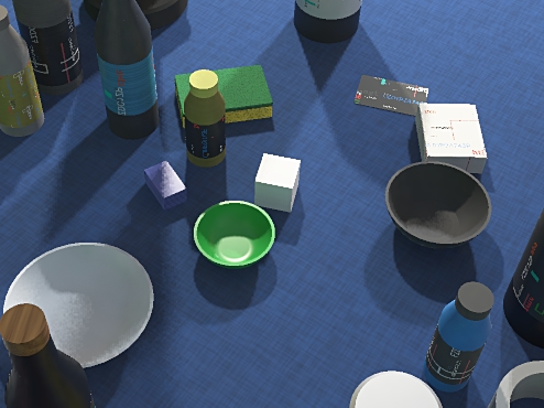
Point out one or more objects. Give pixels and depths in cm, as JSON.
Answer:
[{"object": "bowl", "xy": [234, 234], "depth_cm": 88.2}, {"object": "card", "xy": [390, 95], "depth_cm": 103.0}, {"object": "bottle", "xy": [52, 406], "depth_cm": 59.4}, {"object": "box", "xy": [450, 136], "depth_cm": 95.2}]

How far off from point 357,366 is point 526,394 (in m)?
0.157

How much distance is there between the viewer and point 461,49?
109.2cm

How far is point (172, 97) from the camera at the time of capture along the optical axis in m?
1.015

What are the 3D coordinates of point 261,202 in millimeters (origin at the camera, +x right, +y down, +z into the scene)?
(-11, -2, 907)

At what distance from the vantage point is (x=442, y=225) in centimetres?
90.0

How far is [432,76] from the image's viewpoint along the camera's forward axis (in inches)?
41.57

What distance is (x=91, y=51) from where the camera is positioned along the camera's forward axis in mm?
1063

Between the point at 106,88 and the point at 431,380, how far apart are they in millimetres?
463

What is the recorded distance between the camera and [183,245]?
2.874 feet

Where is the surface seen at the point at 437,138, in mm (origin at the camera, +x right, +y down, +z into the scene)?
(189, -75, 949)

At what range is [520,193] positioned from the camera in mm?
938

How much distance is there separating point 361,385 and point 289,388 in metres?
0.130

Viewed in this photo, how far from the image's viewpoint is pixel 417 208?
35.95 inches
